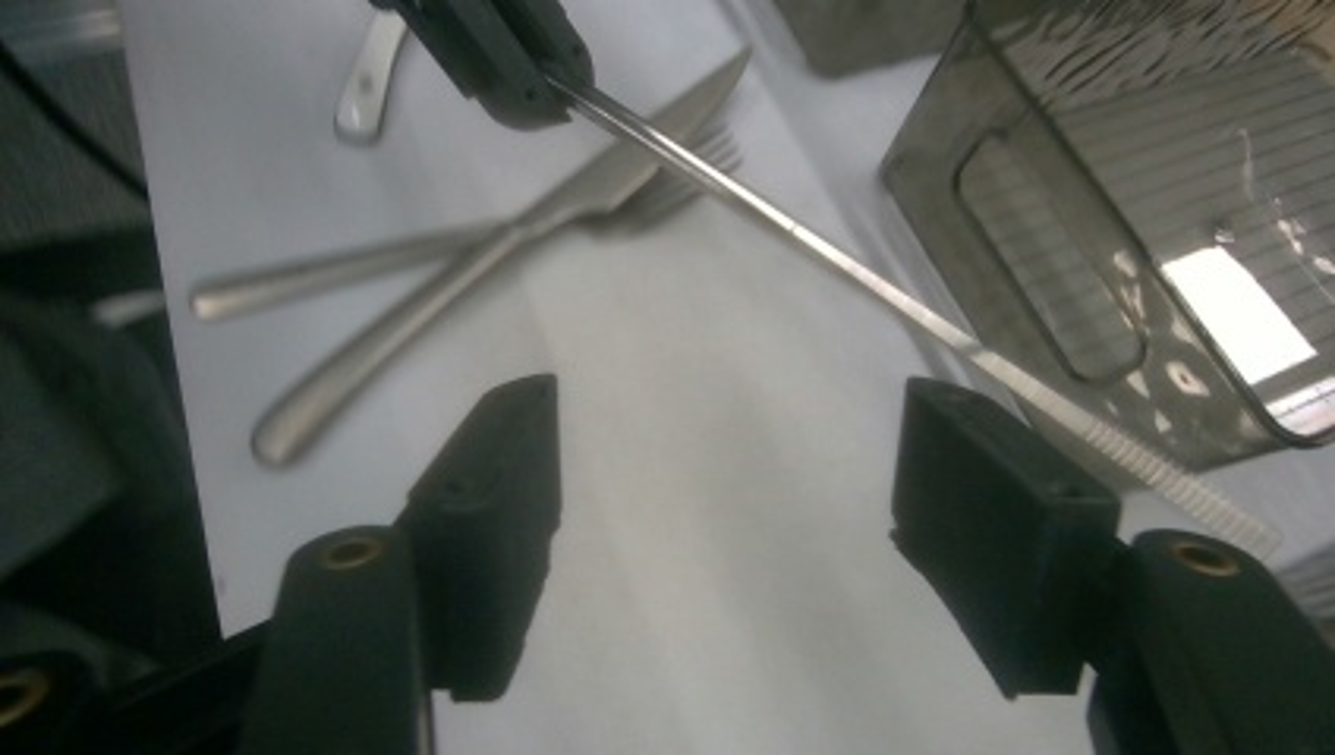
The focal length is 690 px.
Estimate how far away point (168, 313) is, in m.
0.223
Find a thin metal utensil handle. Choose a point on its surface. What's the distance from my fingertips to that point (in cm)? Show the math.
Where the fingertips would meet: at (720, 417), depth ≈ 11.2 cm
Thin metal utensil handle: at (294, 423), depth ≈ 21.1 cm
Forward = object depth − fingertip depth = 21.1 − 11.2 = 9.9 cm
Right of the fingertips ≈ -12.4 cm
Down from the fingertips ≈ 0.8 cm
Distance = √(forward² + right² + down²) = √(9.9² + (-12.4)² + 0.8²) = 15.9 cm
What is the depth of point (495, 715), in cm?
18.9
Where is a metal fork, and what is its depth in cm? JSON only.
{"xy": [266, 287], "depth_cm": 22.9}
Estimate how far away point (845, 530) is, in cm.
22.0
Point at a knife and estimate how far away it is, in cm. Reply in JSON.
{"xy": [599, 187], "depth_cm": 24.3}
